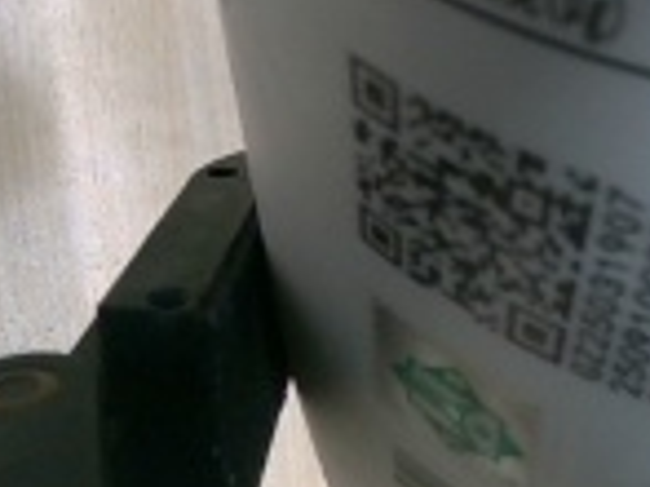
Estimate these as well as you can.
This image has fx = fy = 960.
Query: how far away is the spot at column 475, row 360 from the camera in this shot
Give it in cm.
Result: about 6.8 cm
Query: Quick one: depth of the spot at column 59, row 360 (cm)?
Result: about 7.5 cm
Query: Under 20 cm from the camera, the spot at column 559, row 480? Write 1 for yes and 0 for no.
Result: 1
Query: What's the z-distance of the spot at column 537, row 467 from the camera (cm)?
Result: about 7.2 cm
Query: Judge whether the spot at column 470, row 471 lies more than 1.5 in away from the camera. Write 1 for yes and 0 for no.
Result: 1
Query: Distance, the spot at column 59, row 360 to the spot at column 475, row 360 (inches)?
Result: about 1.2 in
